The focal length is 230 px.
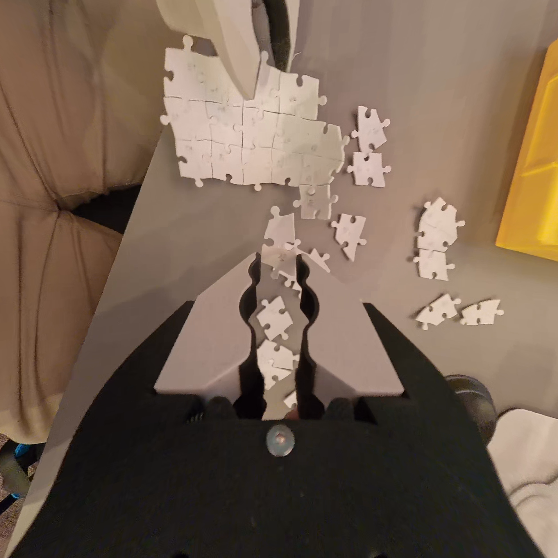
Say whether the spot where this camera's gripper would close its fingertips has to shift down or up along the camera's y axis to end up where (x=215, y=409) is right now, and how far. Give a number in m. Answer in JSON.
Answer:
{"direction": "down", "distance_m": 0.047}

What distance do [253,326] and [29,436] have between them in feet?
0.860

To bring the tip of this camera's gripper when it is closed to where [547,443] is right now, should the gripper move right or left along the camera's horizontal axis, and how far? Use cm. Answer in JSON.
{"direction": "right", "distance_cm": 29.1}

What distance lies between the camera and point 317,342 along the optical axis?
7.7 cm

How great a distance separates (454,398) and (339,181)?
0.187 meters

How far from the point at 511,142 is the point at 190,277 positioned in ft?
1.061

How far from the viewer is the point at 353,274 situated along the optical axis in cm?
21.6

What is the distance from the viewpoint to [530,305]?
0.241 m

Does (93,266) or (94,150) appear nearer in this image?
(94,150)

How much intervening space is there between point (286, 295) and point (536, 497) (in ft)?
1.145

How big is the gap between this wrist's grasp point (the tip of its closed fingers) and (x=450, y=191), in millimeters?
187

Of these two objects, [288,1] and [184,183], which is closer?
[288,1]

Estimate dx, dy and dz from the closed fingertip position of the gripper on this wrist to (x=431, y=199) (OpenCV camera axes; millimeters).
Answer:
(141, -59, 66)

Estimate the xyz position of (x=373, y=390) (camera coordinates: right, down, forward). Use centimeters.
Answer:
(2.6, 3.0, 6.4)

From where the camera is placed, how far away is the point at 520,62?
21.6 centimetres

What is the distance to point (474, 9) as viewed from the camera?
8.16 inches

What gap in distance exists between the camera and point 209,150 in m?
0.183

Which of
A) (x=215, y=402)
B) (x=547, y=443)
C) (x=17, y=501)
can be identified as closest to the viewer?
(x=215, y=402)

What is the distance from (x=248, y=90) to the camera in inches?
5.75

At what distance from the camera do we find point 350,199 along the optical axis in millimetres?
210

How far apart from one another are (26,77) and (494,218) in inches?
17.07

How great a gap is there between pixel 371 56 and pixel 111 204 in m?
0.342

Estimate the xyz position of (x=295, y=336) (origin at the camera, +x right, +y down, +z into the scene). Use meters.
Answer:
(0.015, 0.053, 0.215)

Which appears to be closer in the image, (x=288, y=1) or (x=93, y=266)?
(x=288, y=1)

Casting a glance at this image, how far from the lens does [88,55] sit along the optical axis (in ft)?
0.676

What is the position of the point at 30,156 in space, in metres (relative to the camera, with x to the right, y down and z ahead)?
(-0.233, -0.114, 0.219)

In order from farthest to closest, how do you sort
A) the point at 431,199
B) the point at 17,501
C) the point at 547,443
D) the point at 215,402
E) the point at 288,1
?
1. the point at 17,501
2. the point at 547,443
3. the point at 431,199
4. the point at 288,1
5. the point at 215,402
